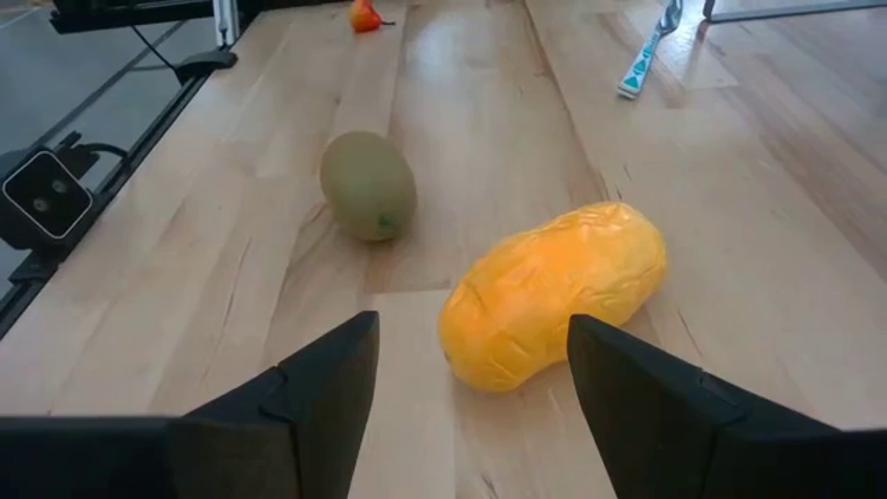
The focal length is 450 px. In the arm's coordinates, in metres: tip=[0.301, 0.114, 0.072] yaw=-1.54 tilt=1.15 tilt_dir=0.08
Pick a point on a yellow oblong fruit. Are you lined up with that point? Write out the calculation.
Yellow oblong fruit: at (556, 294)
Where the gripper would land if lowered vertically: (495, 461)
Offset right in the picture ≈ 0.027 m
Offset up in the picture ≈ 0.040 m
Picture right, in the arm's axes = (cos(yaw), sin(yaw)) = (cos(-1.54), sin(-1.54)) = (0.031, -1.000)
Picture up, in the arm's axes = (-sin(yaw), cos(yaw)) = (1.000, 0.031)
Move = offset right × picture right + offset up × picture up = 0.027 × (0.031, -1.000) + 0.040 × (1.000, 0.031) = (0.041, -0.026) m
Goal = tip + move = (0.301, 0.114) + (0.041, -0.026) = (0.342, 0.088) m
Distance to move = √(0.041² + (-0.026)²) = 0.049 m
Lined up (within 0.02 m)? 0.049 ≥ 0.02, so no
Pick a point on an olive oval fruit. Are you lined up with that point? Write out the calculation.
Olive oval fruit: at (369, 186)
Where the gripper would land if lowered vertically: (495, 461)
Offset right in the picture ≈ -0.052 m
Offset up in the picture ≈ 0.122 m
Picture right, in the arm's axes = (cos(yaw), sin(yaw)) = (cos(-1.54), sin(-1.54)) = (0.031, -1.000)
Picture up, in the arm's axes = (-sin(yaw), cos(yaw)) = (1.000, 0.031)
Move = offset right × picture right + offset up × picture up = -0.052 × (0.031, -1.000) + 0.122 × (1.000, 0.031) = (0.120, 0.056) m
Goal = tip + move = (0.301, 0.114) + (0.120, 0.056) = (0.421, 0.170) m
Distance to move = √(0.120² + 0.056²) = 0.132 m
Lined up (within 0.02 m)? 0.132 ≥ 0.02, so no
